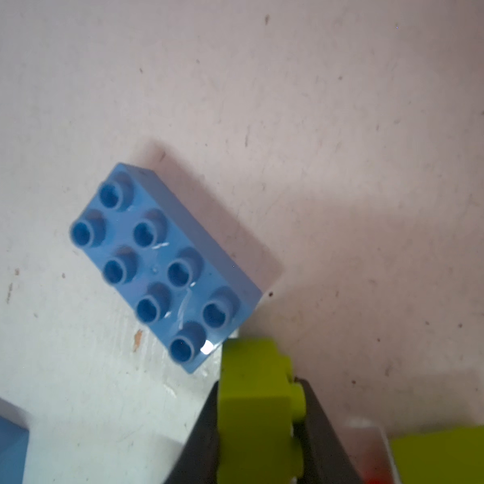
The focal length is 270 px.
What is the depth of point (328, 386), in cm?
10.2
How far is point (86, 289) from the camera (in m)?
0.117
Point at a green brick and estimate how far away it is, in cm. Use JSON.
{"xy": [253, 418], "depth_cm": 7.2}
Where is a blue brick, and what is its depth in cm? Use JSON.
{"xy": [165, 264], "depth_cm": 8.9}
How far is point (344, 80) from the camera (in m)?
0.089
